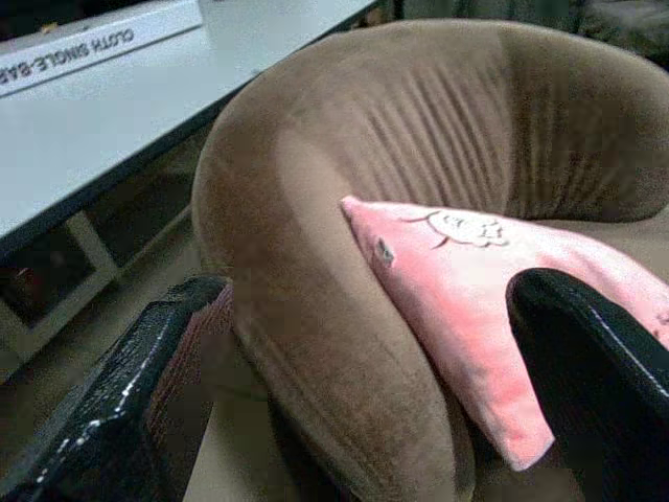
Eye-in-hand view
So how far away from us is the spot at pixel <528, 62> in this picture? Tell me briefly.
0.707 meters or so.
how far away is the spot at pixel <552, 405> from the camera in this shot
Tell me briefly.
I'd say 0.084 meters.
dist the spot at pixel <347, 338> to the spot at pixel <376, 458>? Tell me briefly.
Looks like 0.090 meters.
